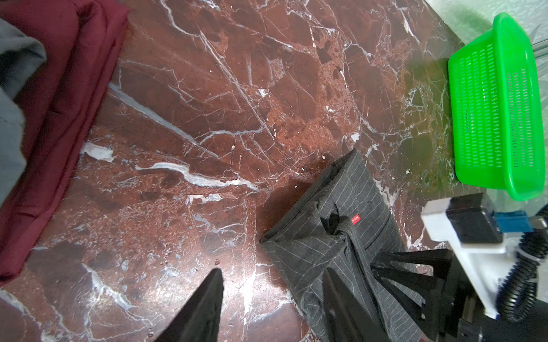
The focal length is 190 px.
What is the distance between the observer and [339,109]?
0.31 meters

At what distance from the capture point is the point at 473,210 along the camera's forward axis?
6.03 inches

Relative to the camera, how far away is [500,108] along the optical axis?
387 millimetres

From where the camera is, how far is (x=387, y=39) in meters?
0.38

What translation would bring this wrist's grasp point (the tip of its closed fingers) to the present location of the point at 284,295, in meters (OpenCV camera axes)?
(0.015, 0.099, 0.152)

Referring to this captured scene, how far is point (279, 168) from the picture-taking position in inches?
9.98

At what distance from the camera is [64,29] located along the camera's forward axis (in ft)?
0.47

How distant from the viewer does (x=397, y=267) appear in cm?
25.4

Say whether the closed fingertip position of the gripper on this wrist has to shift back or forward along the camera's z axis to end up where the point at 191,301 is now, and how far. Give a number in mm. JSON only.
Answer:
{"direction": "back", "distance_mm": 22}

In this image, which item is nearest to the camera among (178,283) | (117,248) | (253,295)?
(117,248)

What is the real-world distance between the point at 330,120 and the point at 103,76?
271 mm

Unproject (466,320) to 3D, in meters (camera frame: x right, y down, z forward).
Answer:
(0.165, 0.120, 0.164)

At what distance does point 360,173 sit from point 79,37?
30.5cm

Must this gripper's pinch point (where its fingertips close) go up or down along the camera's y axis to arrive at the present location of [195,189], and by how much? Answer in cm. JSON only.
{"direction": "up", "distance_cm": 3.1}

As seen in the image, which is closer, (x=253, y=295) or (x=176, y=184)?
(x=176, y=184)

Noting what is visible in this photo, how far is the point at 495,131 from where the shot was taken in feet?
1.31

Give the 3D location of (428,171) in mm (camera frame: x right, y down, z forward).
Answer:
(344, 3, 423)

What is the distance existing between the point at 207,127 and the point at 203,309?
0.18 meters

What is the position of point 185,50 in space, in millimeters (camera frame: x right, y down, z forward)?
(-95, -121, 208)

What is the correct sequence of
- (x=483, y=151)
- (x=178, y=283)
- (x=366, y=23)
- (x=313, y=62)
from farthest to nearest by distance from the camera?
(x=483, y=151)
(x=366, y=23)
(x=313, y=62)
(x=178, y=283)

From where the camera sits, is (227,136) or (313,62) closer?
(227,136)

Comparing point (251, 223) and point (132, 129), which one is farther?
point (251, 223)

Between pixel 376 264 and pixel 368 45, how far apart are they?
34.8 centimetres

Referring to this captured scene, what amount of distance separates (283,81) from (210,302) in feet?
0.82

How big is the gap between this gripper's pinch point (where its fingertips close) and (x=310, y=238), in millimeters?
121

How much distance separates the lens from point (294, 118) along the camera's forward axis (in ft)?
0.88

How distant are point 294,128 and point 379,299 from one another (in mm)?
243
